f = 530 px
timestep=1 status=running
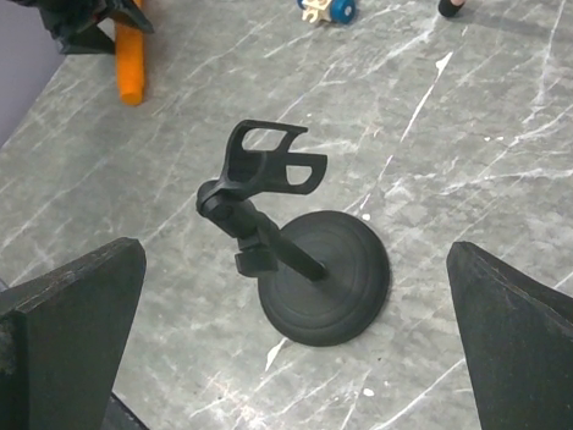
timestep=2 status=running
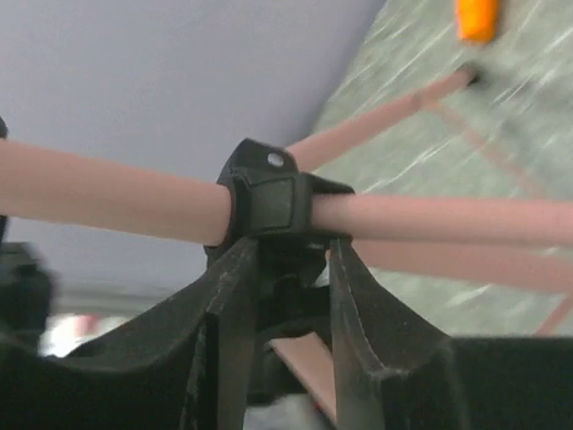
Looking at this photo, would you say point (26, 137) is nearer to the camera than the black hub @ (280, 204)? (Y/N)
N

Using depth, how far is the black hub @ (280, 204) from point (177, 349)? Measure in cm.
Estimated: 7.7 cm.

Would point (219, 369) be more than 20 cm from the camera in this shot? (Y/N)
N

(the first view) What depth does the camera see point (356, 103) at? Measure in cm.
The depth is 50.4 cm.

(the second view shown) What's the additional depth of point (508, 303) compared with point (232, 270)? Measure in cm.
Just about 25.7 cm.

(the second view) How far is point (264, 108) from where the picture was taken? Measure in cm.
Roughly 65.8 cm.

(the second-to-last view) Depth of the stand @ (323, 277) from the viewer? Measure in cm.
Approximately 44.0 cm.

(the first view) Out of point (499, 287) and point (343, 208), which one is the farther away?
My answer is point (343, 208).

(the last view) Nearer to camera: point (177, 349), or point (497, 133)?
Going with point (177, 349).

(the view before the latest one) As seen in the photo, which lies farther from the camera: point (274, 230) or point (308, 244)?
The farther one is point (308, 244).

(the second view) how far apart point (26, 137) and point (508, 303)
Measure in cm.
It's about 52.8 cm.

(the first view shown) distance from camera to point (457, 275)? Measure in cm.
It's 13.8 cm away.

